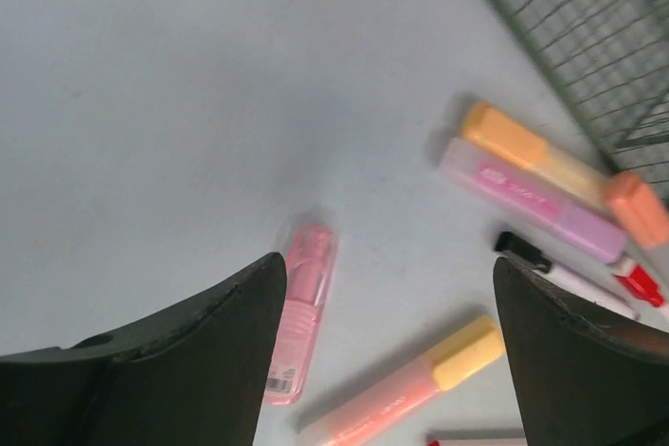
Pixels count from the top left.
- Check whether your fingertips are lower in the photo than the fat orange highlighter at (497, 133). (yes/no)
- yes
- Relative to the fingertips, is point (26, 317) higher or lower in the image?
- lower
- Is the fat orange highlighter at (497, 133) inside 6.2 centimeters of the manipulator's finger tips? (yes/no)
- no
